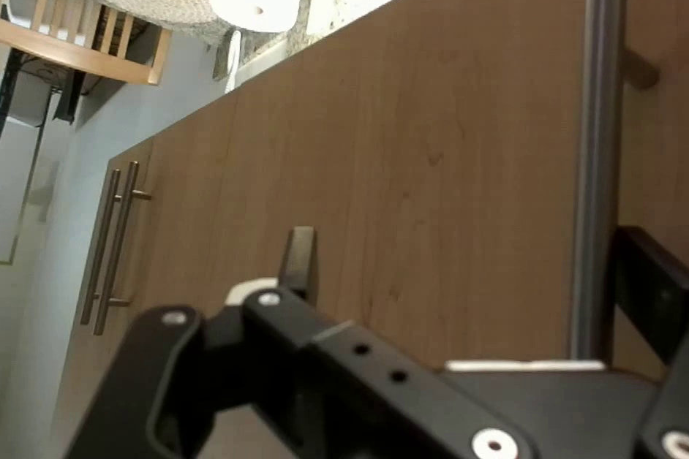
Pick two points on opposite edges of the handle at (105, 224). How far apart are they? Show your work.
Actual size ≈ 20.7 cm
Edges: (86, 323), (117, 169)
Apparent size = √((117 - 86)² + (323 - 169)²) = 157 px
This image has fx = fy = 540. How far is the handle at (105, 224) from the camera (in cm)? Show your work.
Depth = focal length × actual size / apparent size = 540 × 20.7 / 157 = 71.2 cm
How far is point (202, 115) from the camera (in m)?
0.556
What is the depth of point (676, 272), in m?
0.129
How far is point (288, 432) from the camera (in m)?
0.106
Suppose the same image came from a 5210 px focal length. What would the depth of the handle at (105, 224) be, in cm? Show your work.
Depth = focal length × actual size / apparent size = 5210 × 20.7 / 157 = 686.9 cm
